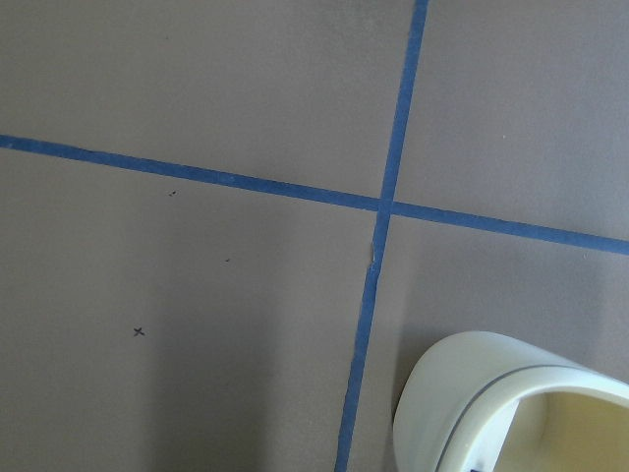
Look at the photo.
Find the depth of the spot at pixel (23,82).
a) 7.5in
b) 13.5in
b

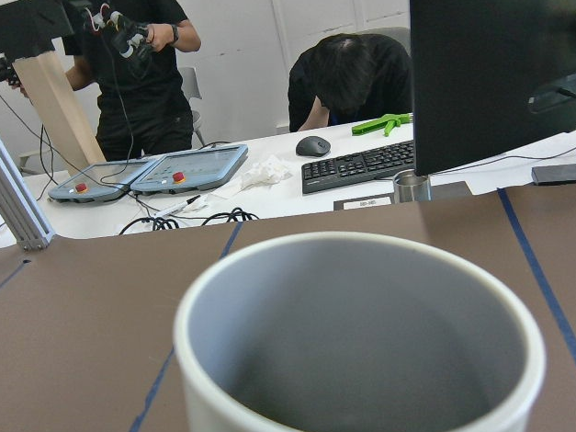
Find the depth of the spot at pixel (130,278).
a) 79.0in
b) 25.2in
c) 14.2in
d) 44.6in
b

